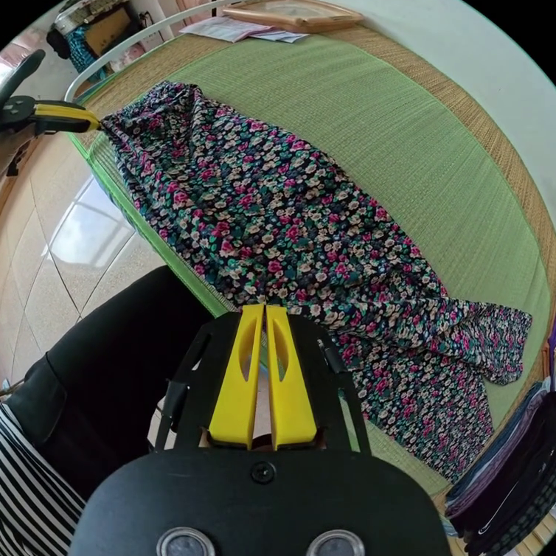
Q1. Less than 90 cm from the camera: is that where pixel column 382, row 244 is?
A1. yes

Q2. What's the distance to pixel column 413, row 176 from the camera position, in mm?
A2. Roughly 442 mm.

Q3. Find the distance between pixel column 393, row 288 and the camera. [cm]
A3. 45.6 cm, roughly.

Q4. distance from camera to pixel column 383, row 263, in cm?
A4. Estimated at 45.4 cm.

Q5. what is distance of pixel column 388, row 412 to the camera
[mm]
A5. That's 421 mm.

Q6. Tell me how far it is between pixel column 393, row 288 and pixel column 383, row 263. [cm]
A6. Just about 6.4 cm.

